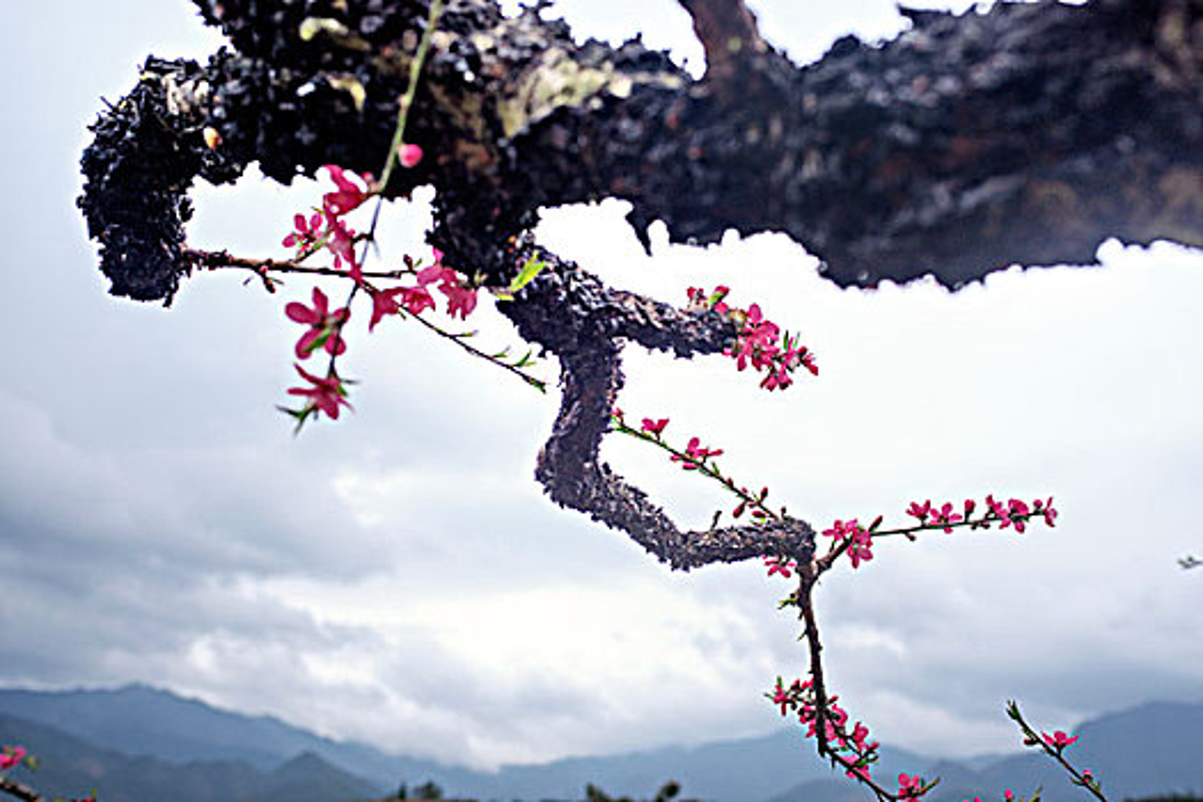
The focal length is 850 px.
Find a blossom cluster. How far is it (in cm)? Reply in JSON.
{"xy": [351, 266], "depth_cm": 45.7}
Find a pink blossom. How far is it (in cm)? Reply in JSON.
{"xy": [317, 326], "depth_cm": 42.0}
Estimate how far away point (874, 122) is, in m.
0.405
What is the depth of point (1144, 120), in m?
0.369
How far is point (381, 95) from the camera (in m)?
0.474
